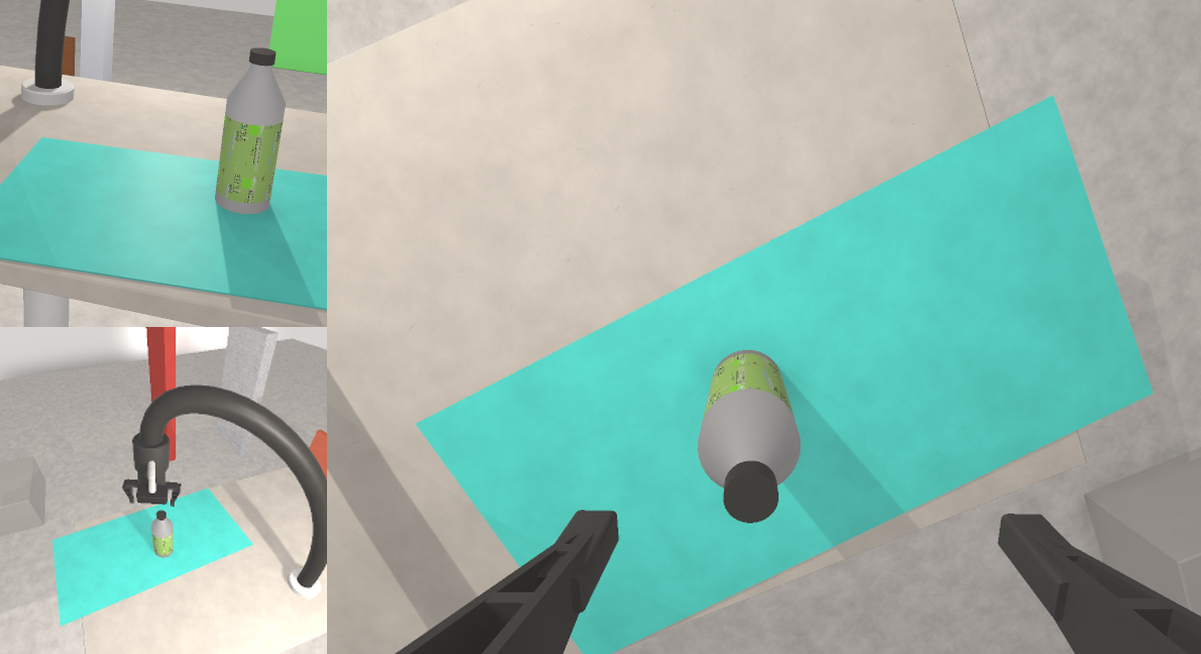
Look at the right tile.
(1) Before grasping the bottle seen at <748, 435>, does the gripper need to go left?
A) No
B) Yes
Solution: B
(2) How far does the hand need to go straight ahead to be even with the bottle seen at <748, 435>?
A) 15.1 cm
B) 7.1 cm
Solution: A
